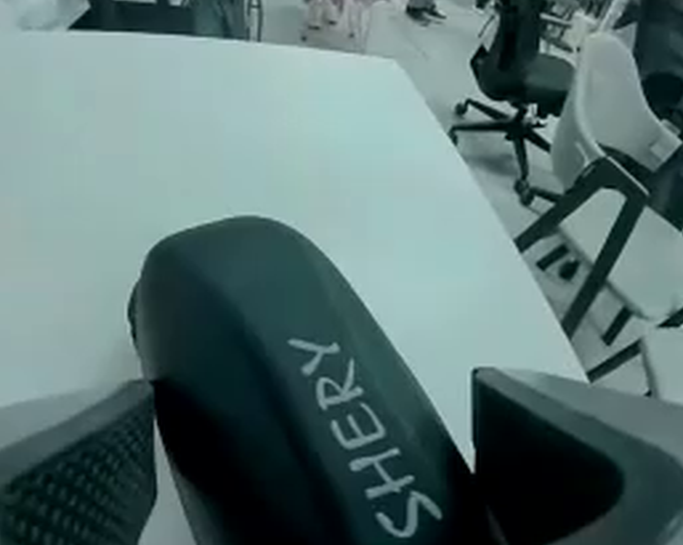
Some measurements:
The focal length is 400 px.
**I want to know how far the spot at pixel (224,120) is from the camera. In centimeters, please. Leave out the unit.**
25

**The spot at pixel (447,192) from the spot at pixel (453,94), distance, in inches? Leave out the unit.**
87

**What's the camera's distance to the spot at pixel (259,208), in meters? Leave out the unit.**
0.21

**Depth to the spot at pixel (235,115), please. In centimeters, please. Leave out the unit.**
26

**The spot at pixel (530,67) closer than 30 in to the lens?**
No.

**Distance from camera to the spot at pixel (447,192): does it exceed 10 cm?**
Yes.

